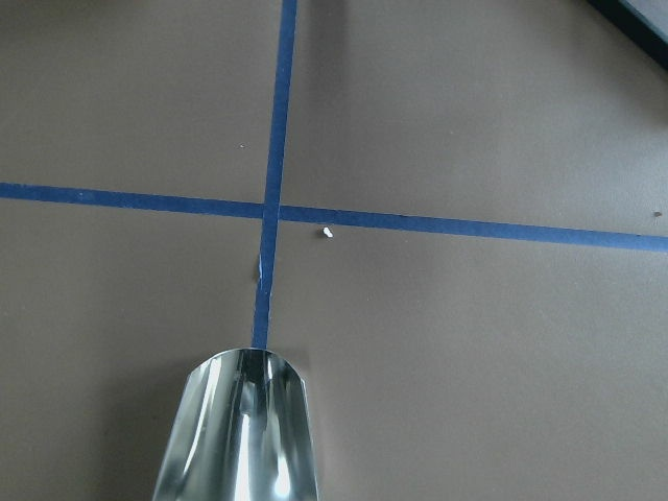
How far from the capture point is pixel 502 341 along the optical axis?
32.1 centimetres

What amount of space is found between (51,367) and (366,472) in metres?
0.215

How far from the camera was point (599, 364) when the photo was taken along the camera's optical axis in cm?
32.3

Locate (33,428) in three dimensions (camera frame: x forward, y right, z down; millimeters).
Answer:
(308, -193, 115)

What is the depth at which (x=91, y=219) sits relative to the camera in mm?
314

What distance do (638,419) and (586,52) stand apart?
251mm

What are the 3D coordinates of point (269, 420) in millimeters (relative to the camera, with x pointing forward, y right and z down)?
(302, -41, 107)

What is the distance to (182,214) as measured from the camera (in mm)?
316

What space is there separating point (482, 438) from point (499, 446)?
0.012m

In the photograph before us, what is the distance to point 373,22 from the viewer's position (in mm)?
326

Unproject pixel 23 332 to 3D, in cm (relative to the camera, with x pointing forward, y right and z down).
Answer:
(31.0, -20.1, 5.4)

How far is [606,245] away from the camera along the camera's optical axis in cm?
32.6

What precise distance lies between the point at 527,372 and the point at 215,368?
0.669 feet

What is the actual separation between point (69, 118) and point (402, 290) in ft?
0.808

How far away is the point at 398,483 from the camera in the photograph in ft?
1.034

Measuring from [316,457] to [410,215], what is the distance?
170mm

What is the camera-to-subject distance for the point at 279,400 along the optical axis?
305 millimetres

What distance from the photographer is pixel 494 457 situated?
1.044 feet
